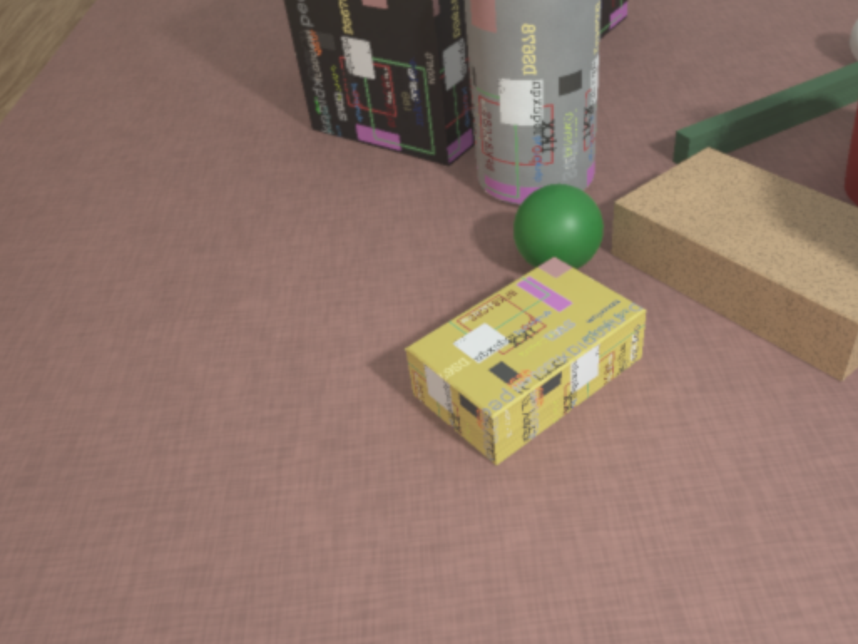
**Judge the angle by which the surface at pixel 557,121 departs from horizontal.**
90 deg

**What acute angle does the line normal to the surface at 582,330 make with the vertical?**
0 deg

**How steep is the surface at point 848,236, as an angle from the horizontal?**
0 deg

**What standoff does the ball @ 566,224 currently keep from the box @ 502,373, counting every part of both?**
0.009m

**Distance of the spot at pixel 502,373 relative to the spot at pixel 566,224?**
0.092m

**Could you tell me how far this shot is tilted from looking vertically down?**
49 deg

